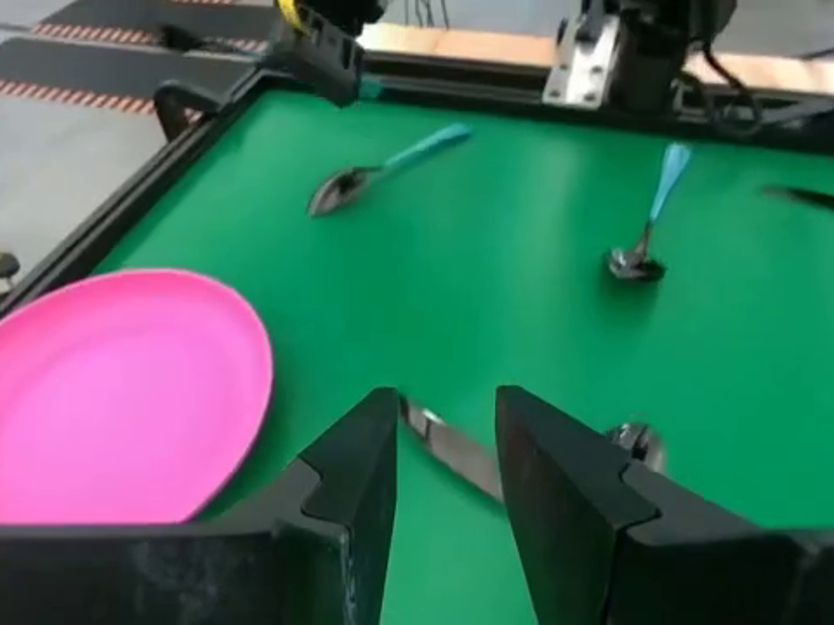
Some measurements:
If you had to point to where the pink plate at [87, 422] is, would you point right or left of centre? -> left
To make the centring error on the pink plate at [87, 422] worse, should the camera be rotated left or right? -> right
